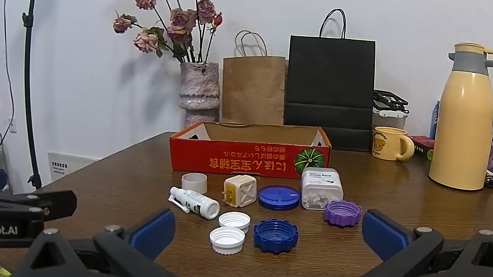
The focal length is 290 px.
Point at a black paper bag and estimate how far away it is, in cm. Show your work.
Position in the image: (330, 79)
Opposite edges: (286, 76), (373, 81)
Size in pixels = √((373 − 286)² + (81 − 76)²) = 87 px
Real size ≈ 25.4 cm
Distance from the camera = focal length × real size / size in pixels = 290 × 25.4 / 87 = 84.7 cm
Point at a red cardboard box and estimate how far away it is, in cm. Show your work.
Position in the image: (205, 147)
Opposite edges: (170, 146), (329, 153)
Size in pixels = √((329 − 170)² + (153 − 146)²) = 159 px
Real size ≈ 32.5 cm
Distance from the camera = focal length × real size / size in pixels = 290 × 32.5 / 159 = 59.3 cm
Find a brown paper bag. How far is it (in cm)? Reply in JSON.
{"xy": [252, 93], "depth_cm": 88.1}
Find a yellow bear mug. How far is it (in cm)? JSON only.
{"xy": [387, 140], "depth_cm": 72.1}
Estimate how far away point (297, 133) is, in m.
0.777
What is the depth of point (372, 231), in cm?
12.3
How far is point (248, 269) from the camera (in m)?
0.287
